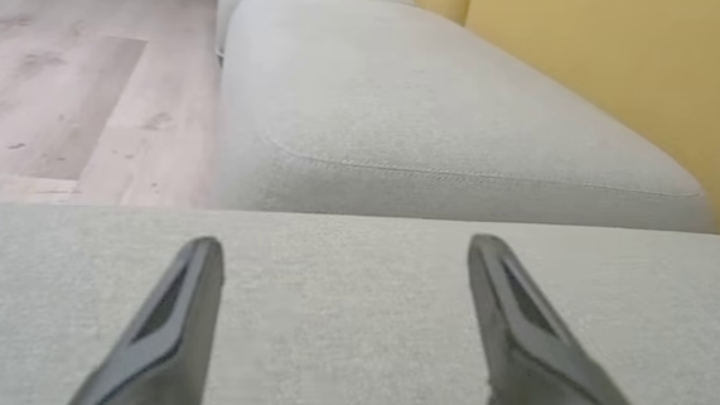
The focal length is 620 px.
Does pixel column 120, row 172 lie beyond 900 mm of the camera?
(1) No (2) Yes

2

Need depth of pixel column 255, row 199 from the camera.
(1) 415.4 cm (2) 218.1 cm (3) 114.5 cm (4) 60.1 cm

4

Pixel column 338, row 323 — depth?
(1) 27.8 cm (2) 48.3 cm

1

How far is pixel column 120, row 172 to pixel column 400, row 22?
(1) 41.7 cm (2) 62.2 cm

2

